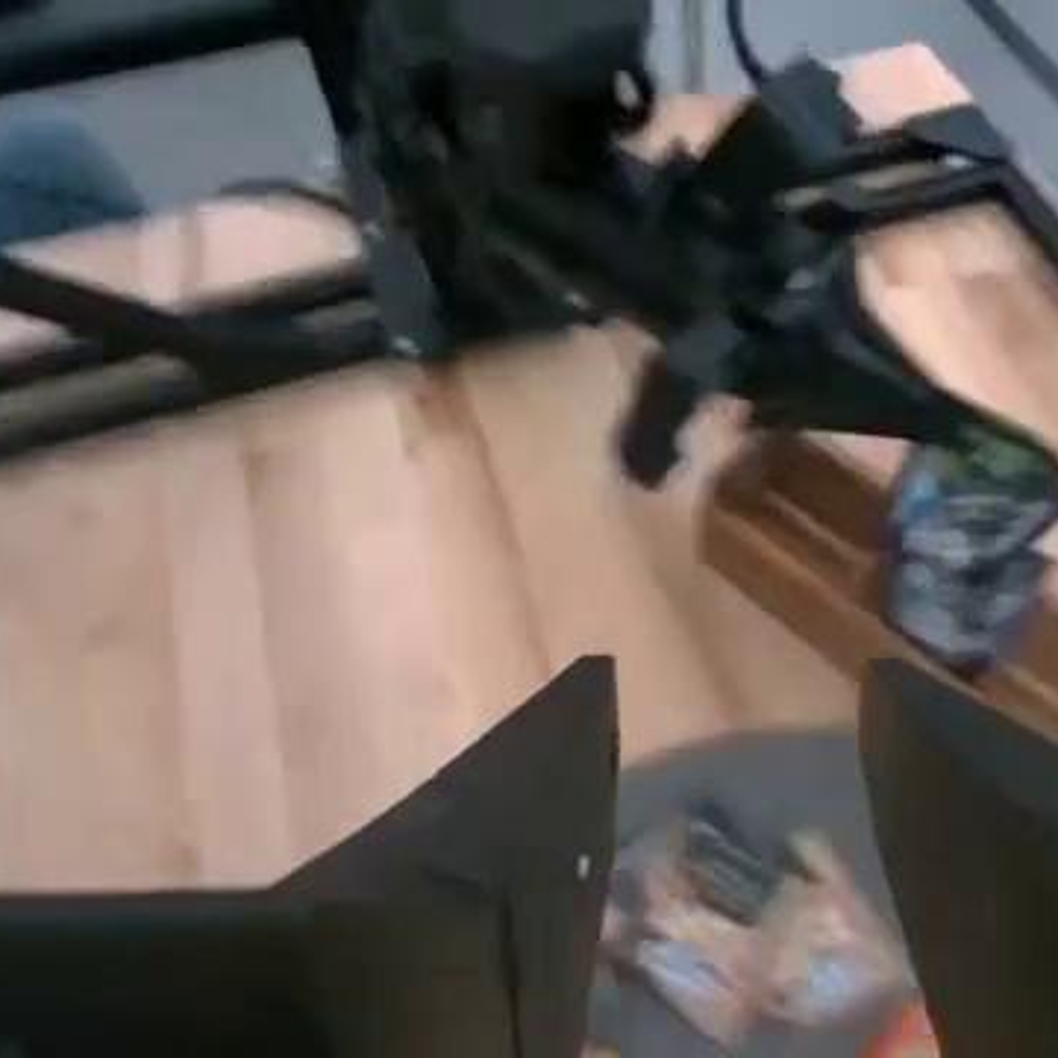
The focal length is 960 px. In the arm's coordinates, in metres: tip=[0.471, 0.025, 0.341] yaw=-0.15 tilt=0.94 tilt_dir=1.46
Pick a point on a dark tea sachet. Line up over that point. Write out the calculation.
Dark tea sachet: pixel (968, 545)
Spot straight below the gripper: (722, 1027)
Gap right in the image ≈ 0.107 m
Gap up in the image ≈ 0.172 m
Image right, in the arm's axes = (cos(yaw), sin(yaw)) = (cos(-0.15), sin(-0.15)) = (0.989, -0.149)
Image up, in the arm's axes = (-sin(yaw), cos(yaw)) = (0.149, 0.989)
Move = gap right * image right + gap up * image up = 0.107 * (0.989, -0.149) + 0.172 * (0.149, 0.989) = (0.131, 0.154) m
Target = tip + move = (0.471, 0.025) + (0.131, 0.154) = (0.602, 0.179) m
Distance to move = sqrt(0.131^2 + 0.154^2) = 0.202 m
Already lined up (within 0.02 m)? 0.202 >= 0.02, so no
